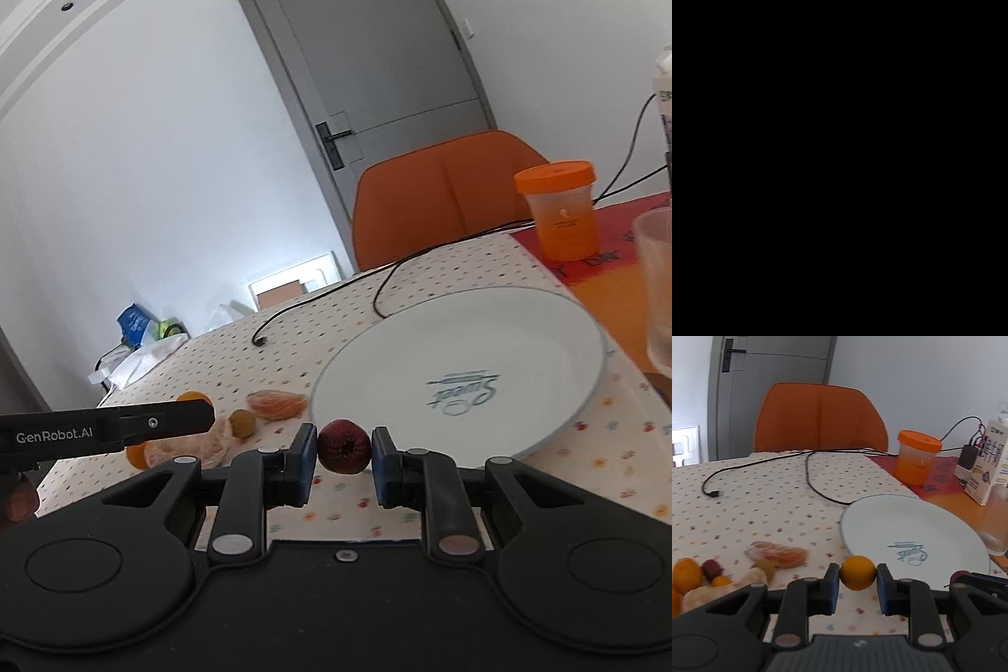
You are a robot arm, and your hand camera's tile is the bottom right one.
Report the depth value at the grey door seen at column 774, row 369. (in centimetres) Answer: roughly 146.8 centimetres
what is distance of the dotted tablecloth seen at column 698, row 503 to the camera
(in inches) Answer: roughly 13.9 inches
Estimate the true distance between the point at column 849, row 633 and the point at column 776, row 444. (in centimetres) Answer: roughly 60.6 centimetres
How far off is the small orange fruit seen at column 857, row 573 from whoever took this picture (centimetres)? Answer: roughly 13.3 centimetres
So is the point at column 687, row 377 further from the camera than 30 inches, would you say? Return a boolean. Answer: true
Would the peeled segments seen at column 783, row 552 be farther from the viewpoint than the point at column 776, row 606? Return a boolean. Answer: true
